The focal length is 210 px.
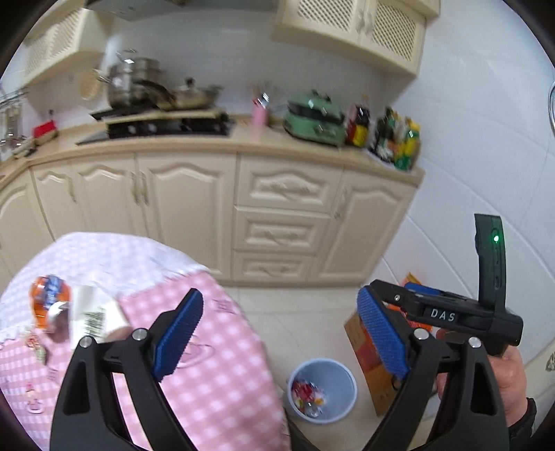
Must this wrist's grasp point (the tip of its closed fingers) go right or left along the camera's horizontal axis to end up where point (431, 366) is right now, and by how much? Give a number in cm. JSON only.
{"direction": "right", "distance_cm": 5.4}

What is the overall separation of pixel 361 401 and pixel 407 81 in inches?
65.04

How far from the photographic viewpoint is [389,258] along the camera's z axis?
1.052 metres

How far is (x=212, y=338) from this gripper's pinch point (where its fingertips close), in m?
0.165

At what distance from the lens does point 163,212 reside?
2.602 ft

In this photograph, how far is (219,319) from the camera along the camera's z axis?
258 millimetres

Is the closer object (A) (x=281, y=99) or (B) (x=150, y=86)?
(B) (x=150, y=86)

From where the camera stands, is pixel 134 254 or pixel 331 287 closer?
pixel 134 254

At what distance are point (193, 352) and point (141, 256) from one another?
0.194m

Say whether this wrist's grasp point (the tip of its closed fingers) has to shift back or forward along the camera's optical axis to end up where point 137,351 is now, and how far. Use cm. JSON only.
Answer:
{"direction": "back", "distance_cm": 7.3}

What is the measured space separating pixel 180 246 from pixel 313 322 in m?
0.776

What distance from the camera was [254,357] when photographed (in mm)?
224

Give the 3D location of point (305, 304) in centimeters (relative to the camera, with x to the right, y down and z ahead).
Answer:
(14.8, 40.5, 115.1)

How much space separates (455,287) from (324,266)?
2.224 feet

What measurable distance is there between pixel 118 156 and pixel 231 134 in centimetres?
46.4

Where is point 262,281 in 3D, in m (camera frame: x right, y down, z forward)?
(-0.090, 0.265, 1.123)

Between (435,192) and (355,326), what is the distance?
2.387ft

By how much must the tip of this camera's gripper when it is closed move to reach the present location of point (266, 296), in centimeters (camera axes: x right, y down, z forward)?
(-7.3, 32.0, 101.7)

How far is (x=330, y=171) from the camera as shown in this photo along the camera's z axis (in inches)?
30.58

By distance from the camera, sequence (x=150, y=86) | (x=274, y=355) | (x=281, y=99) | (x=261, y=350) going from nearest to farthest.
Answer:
(x=261, y=350) < (x=150, y=86) < (x=274, y=355) < (x=281, y=99)

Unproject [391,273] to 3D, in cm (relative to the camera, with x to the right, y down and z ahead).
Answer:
(60.4, 22.2, 102.7)

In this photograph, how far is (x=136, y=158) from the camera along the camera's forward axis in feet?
2.078

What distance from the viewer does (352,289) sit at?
1292 mm

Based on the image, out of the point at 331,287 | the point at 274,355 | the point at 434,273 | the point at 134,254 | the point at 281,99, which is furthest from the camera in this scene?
the point at 331,287

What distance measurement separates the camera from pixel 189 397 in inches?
6.52

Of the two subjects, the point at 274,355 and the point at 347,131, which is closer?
the point at 274,355

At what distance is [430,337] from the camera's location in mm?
64
